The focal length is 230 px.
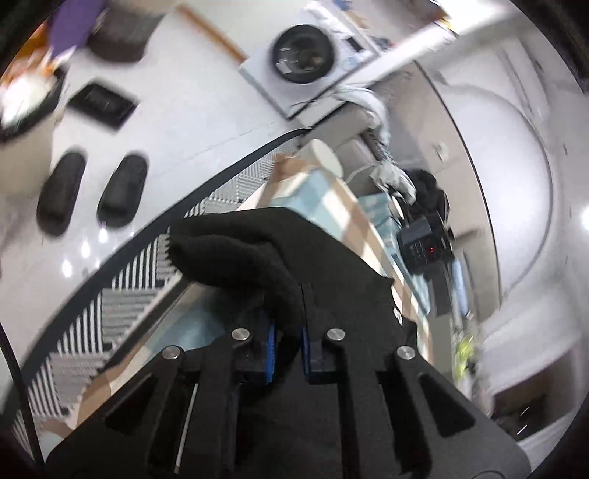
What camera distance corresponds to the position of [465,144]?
1.763 metres

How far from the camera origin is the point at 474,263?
2375mm

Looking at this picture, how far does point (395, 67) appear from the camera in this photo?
1.210 meters

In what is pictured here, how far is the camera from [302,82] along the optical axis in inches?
55.28

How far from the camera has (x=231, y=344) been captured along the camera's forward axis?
2.61 inches

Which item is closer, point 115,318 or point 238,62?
point 115,318

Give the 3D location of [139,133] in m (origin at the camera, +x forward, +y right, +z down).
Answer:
(0.669, -0.565, -0.377)

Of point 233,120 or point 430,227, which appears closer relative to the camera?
point 430,227

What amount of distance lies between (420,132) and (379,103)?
0.975m

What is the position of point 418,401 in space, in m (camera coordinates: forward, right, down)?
(0.041, 0.035, 0.045)

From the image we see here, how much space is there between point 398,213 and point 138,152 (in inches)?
51.26

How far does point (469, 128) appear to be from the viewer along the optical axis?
164.2 cm

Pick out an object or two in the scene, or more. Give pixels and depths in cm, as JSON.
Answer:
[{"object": "sweater", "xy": [228, 254], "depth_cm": 11.2}, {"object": "striped rug", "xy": [122, 294], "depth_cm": 45.6}]

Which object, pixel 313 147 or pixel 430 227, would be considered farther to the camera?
pixel 313 147

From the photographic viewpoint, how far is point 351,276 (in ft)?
0.876

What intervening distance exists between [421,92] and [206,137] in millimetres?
2073

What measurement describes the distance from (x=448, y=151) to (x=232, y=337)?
8.814 feet

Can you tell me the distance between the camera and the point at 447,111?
5.431 feet
